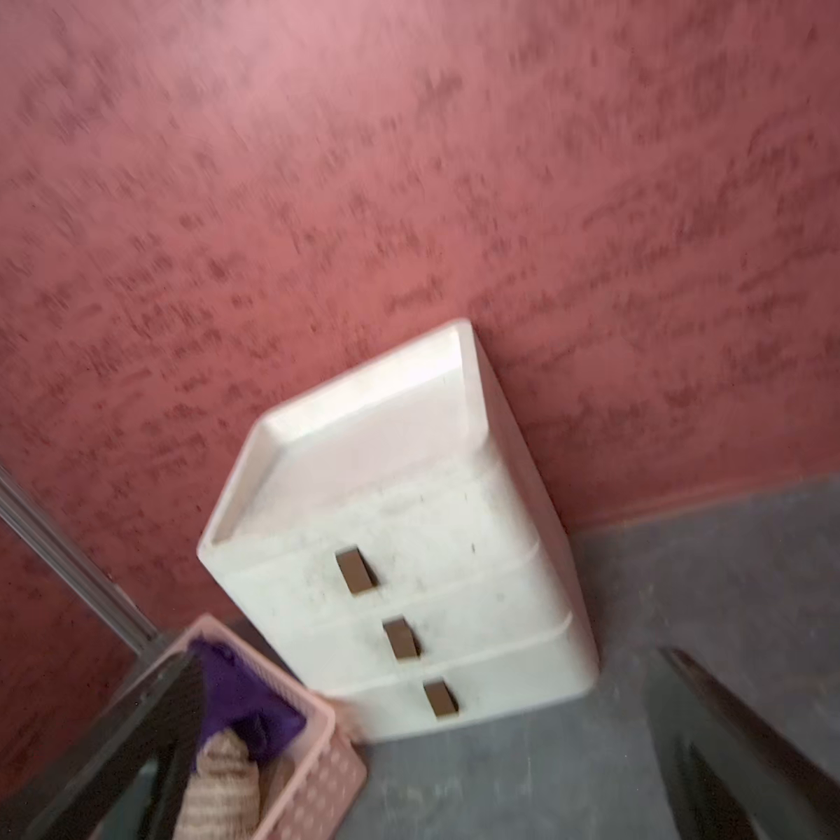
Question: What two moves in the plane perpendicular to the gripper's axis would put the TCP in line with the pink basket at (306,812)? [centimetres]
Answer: Left 10 centimeters, down 38 centimeters.

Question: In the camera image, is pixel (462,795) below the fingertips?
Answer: Yes.

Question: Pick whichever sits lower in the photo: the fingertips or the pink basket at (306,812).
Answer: The pink basket at (306,812).

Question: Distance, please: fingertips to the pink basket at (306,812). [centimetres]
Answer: 42 centimeters.

